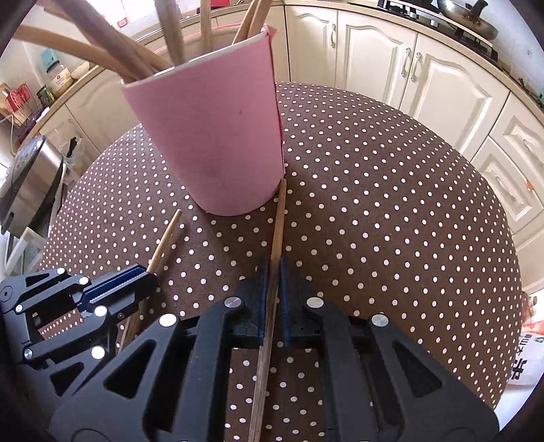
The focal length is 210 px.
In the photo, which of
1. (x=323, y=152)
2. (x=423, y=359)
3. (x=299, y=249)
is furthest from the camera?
(x=323, y=152)

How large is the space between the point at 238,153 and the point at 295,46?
137.8cm

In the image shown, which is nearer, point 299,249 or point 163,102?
point 163,102

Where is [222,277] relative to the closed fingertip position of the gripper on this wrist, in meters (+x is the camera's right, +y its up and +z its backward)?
(-0.039, -0.012, -0.018)

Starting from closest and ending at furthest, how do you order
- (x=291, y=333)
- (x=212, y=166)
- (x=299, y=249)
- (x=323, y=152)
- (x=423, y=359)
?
(x=423, y=359), (x=291, y=333), (x=212, y=166), (x=299, y=249), (x=323, y=152)

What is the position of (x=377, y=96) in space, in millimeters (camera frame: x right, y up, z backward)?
(509, 571, -827)

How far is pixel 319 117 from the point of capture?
21.7 centimetres

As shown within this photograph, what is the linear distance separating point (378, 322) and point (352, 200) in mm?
115

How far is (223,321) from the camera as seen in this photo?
69 mm

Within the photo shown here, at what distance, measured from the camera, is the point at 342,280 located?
0.445 feet

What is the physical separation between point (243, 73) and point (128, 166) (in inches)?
8.73

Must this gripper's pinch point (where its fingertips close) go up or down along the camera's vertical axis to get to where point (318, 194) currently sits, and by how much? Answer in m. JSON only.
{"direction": "up", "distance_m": 0.051}

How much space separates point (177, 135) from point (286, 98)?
0.642 ft

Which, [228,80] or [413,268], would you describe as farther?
[413,268]

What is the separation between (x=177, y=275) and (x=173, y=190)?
8.6cm

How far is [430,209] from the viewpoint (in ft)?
0.497

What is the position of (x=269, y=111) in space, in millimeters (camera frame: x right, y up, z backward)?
(-3, 60, -115)

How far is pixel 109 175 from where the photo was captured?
8.68 inches

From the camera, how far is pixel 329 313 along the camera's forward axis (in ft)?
0.243

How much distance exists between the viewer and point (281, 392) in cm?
10.3

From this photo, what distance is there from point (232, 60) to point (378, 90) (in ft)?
3.396

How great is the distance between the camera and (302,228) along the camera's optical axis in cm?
15.8

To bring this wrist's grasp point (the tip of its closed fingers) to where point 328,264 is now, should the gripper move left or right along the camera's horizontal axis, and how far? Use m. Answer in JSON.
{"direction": "right", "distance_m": 0.038}

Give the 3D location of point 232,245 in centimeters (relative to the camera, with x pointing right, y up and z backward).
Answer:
(-3.2, -2.6, -15.9)

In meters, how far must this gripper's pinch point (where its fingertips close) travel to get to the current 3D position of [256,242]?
0.036

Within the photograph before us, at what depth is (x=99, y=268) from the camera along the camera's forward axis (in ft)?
0.516
